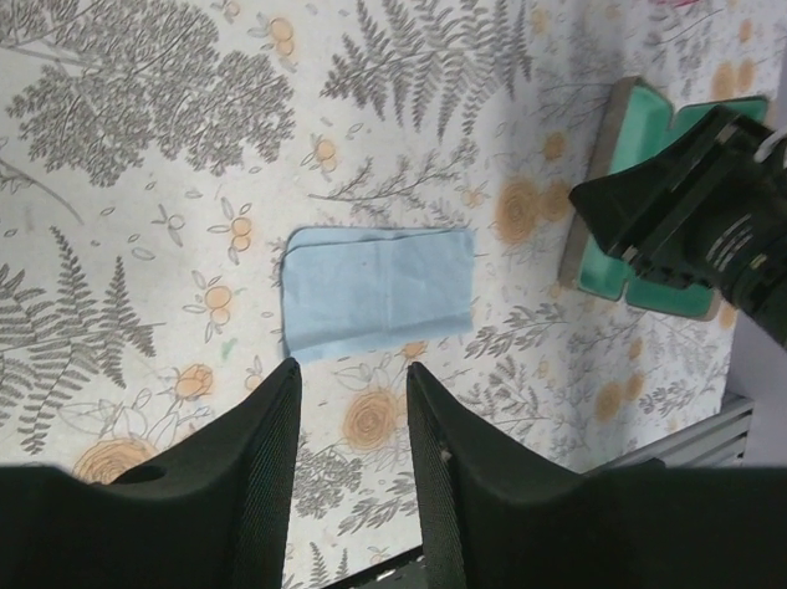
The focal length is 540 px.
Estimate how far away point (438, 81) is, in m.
0.310
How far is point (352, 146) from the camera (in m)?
0.289
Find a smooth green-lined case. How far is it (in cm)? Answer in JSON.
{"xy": [640, 131], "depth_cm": 40.5}
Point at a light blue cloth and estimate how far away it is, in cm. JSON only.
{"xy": [377, 282], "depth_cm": 30.9}
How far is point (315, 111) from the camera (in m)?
0.273
